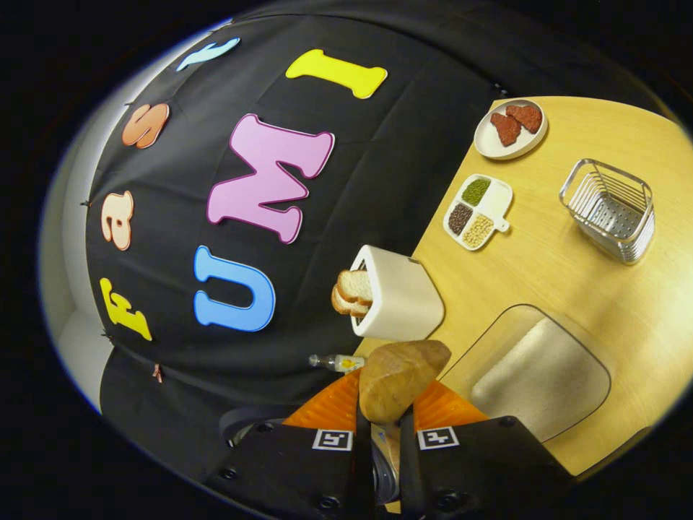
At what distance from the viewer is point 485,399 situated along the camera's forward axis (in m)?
0.230

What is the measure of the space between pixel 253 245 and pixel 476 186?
2.000 feet

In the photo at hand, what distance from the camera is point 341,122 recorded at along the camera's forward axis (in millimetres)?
535

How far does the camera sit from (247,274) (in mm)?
685

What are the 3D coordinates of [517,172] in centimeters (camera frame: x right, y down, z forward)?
(30.3, -18.8, 30.8)

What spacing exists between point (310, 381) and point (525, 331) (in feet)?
2.826

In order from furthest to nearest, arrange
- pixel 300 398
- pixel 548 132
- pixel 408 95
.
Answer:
1. pixel 300 398
2. pixel 408 95
3. pixel 548 132

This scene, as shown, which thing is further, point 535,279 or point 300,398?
point 300,398

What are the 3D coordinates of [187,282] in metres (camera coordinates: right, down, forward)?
(-0.571, 0.081, 0.675)

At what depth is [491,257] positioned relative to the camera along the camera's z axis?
34.1 centimetres

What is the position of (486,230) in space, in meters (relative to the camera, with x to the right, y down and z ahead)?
(0.243, -0.061, 0.352)

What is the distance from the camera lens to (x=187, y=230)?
60.4cm

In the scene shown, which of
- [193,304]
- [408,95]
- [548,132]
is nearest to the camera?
[548,132]

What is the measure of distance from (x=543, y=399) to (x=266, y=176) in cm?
77.1

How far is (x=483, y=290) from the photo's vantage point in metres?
0.341

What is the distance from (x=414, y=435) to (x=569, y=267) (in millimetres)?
298

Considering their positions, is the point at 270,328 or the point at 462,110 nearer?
the point at 462,110

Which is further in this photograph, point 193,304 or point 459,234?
point 193,304

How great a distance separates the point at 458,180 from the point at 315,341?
74.0 centimetres

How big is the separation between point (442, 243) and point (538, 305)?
0.290 meters

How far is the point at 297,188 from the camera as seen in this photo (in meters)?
0.600

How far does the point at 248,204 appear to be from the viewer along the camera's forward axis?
23.63 inches

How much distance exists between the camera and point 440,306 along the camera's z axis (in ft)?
1.365
